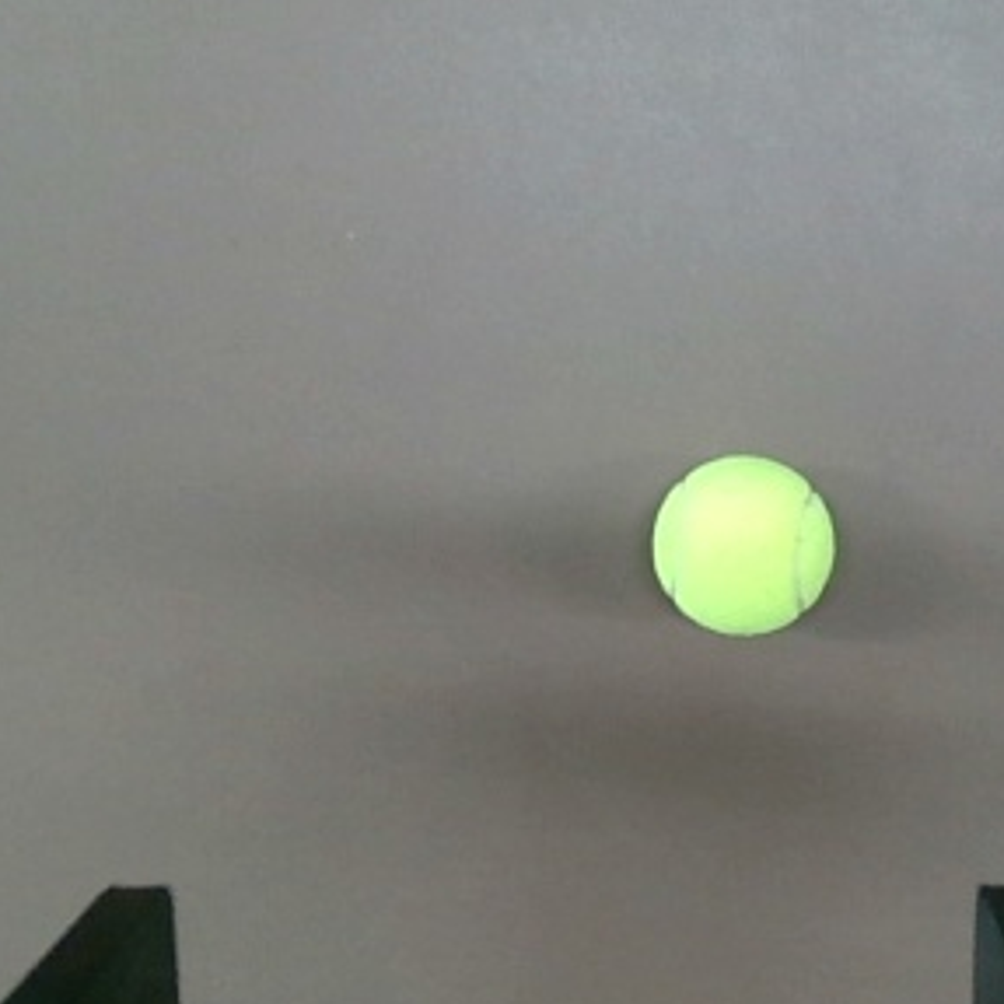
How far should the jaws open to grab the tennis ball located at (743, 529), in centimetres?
roughly 6.4 centimetres
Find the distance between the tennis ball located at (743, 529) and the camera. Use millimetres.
roughly 480 millimetres
